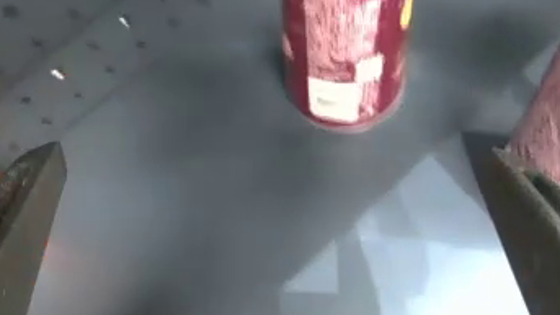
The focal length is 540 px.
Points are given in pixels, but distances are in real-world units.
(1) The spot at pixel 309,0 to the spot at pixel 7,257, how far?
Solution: About 158 millimeters
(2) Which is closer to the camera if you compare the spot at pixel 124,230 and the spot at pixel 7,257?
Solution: The spot at pixel 7,257
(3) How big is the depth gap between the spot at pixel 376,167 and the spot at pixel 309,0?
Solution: About 74 millimeters
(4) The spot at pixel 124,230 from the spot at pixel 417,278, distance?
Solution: About 152 millimeters
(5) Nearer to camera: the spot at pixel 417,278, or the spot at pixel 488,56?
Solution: The spot at pixel 417,278
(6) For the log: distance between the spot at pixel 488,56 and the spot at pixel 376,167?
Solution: About 96 millimeters
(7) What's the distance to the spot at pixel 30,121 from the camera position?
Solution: About 294 millimeters
